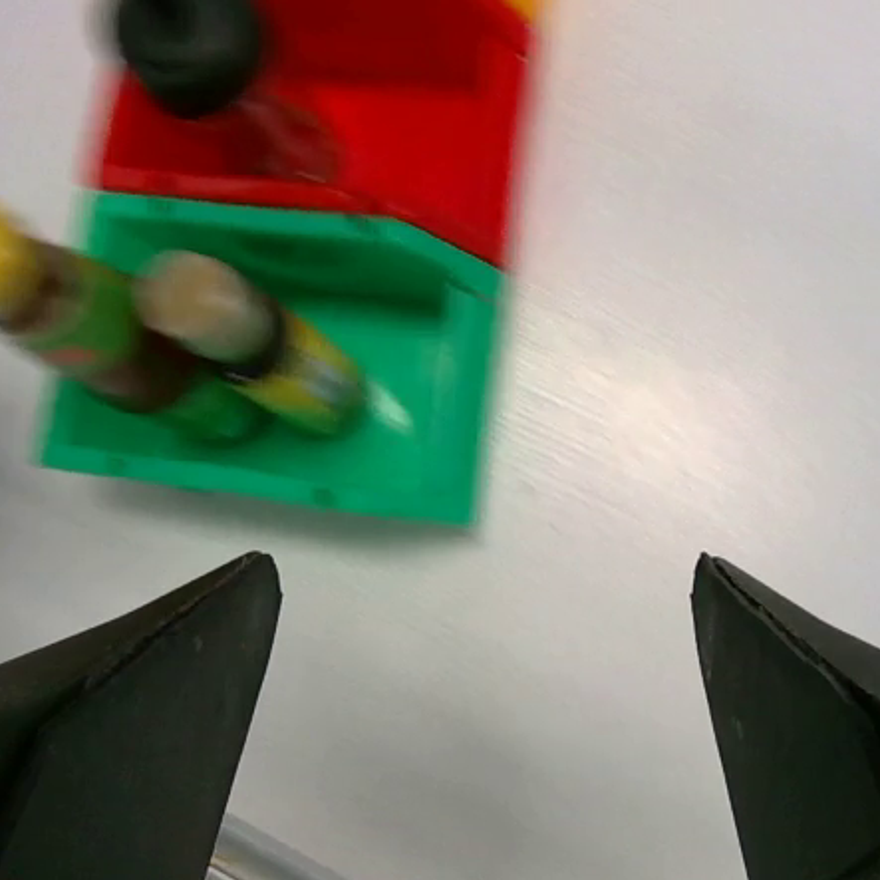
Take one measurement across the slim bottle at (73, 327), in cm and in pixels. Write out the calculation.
True size ≈ 3.7 cm
Endpoints: (52, 366), (106, 267)
Apparent size = √((106 - 52)² + (366 - 267)²) = 113 px
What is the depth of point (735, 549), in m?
0.37
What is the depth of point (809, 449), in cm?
37.5
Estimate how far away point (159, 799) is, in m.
0.10
